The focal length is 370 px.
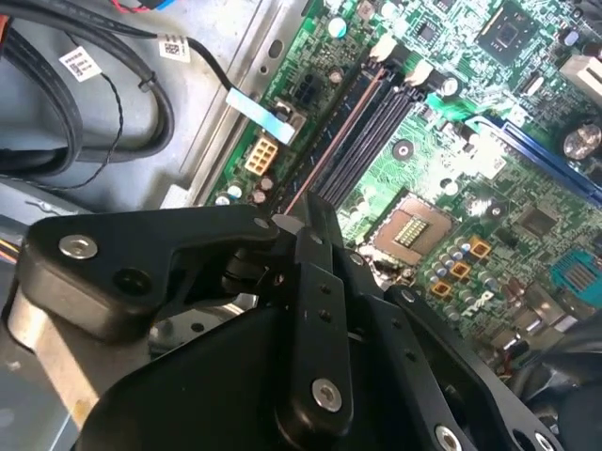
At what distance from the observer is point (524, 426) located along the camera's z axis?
0.264 feet

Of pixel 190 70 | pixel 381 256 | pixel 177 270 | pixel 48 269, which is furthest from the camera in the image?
pixel 381 256

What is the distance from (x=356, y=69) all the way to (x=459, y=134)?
0.230 feet

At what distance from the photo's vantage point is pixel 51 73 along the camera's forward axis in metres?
0.162

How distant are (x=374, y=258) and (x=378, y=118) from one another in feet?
0.299

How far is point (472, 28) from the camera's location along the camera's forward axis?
6.95 inches

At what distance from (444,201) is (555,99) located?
0.252 ft

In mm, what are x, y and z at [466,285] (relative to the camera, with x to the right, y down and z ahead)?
(115, 42, 257)

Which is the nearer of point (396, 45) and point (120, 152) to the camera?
point (396, 45)

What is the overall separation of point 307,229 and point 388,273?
0.135m

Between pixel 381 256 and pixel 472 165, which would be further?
pixel 381 256

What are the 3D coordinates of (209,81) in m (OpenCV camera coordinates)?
(-0.048, -0.077, 0.197)

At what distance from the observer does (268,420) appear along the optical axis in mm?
62

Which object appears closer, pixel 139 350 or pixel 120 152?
pixel 139 350

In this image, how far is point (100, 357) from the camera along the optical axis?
2.48 inches

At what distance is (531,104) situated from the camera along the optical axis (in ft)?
0.643

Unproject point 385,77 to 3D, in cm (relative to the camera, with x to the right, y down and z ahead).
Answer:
(4.1, -7.1, 17.8)

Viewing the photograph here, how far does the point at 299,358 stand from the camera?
0.066m

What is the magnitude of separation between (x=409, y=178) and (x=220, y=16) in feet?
0.433

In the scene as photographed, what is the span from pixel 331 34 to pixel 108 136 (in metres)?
0.134

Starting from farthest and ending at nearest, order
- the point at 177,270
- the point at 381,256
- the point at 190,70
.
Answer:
the point at 381,256, the point at 190,70, the point at 177,270

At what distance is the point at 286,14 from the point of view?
0.588 feet

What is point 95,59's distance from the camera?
0.182 m
